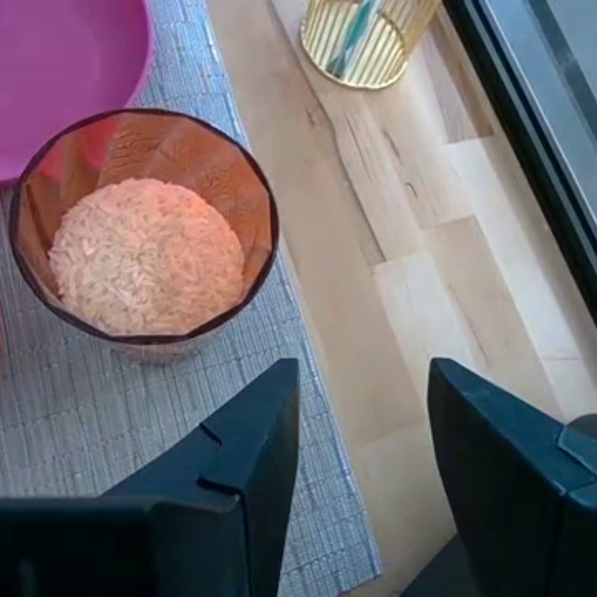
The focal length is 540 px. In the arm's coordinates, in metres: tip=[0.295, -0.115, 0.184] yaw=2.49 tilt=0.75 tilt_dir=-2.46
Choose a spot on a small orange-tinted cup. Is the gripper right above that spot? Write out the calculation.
Small orange-tinted cup: at (148, 232)
Going straight down, the gripper lands at: (266, 463)
Error right in the picture ≈ -0.062 m
Error up in the picture ≈ 0.082 m
Picture right, in the arm's axes = (cos(yaw), sin(yaw)) = (cos(2.49), sin(2.49)) = (-0.795, 0.606)
Picture up, in the arm's axes = (-sin(yaw), cos(yaw)) = (-0.606, -0.795)
Move = error right × picture right + error up × picture up = -0.062 × (-0.795, 0.606) + 0.082 × (-0.606, -0.795) = (0.000, -0.103) m
New position = tip + move = (0.295, -0.115) + (0.000, -0.103) = (0.295, -0.218) m
Distance to move = √(0.000² + (-0.103)²) = 0.103 m
Lined up (within 0.02 m)? 0.103 ≥ 0.02, so no
